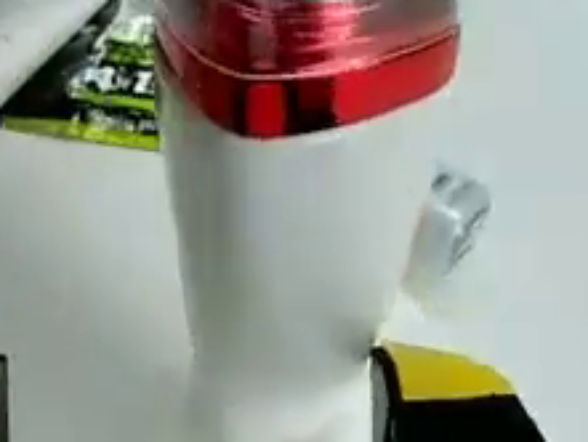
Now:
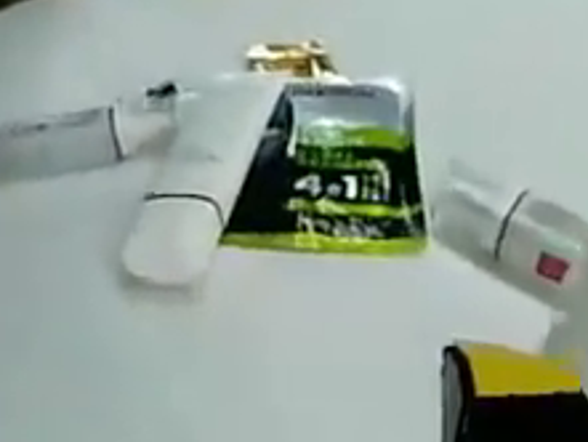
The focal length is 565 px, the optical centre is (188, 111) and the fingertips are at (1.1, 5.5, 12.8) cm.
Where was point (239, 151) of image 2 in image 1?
[35, 36]
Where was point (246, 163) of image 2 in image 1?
[45, 52]
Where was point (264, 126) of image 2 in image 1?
[83, 22]
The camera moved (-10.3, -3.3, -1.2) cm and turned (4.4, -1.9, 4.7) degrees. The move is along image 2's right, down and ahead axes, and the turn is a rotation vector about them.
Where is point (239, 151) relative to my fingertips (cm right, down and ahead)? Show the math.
In image 1: (35, 36)
Lens distortion: small
Corrected for the turn = (35, 36) rotated by (-4.4, 1.9, -4.7) degrees = (52, 92)
Parallax in x = 52 - 239 = -187 px
Pixels from centre = 52 - 188 = -136 px
Depth = (focal length * move right - pixels from centre * move ahead) / parallax = (565 * (-10.3) - (-136) * (-1.2)) / (-187) = (-5819.5 - 163.2) / (-187) = -5982.7 / (-187) = 32.0 cm
Right of the camera = (x - centre x) * depth / focal length = (239 - 188) * 32.0 / 565 = 2.9 cm
Down from the camera = (y - centre y) * depth / focal length = (151 - 111) * 32.0 / 565 = 2.3 cm
From the fingertips = (right, down, depth) - fingertips = (2.9, 2.3, 32.0) - (1.1, 5.5, 12.8) = (1.8, -3.2, 19.2) cm
Would the fingertips close on that exact spot? no
